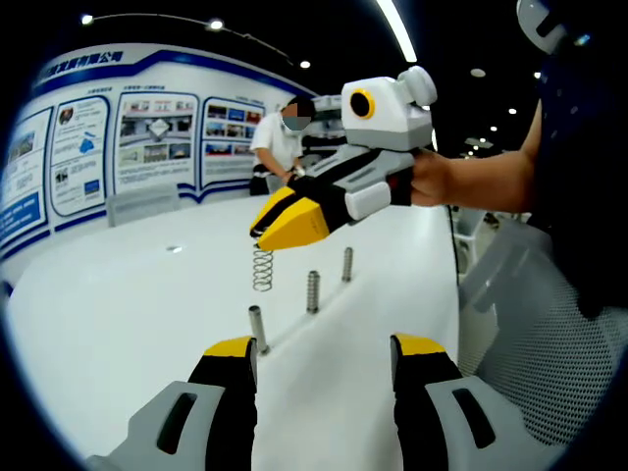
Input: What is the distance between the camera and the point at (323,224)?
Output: 13.8 cm
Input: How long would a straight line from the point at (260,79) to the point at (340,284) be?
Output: 315.4 cm
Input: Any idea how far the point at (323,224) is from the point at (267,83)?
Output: 328.3 cm
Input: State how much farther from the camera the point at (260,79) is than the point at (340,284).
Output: 189.0 cm
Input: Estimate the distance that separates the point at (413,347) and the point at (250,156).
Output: 294.6 cm
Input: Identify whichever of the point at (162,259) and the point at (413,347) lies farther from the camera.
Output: the point at (162,259)
